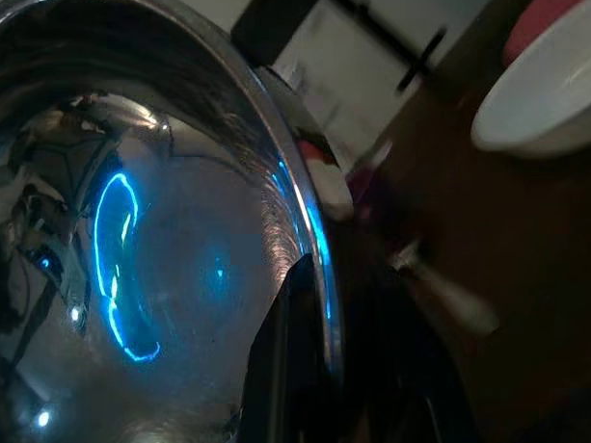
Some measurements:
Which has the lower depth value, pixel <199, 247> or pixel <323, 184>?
Pixel <323, 184>
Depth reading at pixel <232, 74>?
7.4 cm
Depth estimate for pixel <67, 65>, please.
12.5 cm
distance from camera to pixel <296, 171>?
6.9 cm
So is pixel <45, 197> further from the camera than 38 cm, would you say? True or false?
False
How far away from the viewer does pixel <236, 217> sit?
12.2 cm
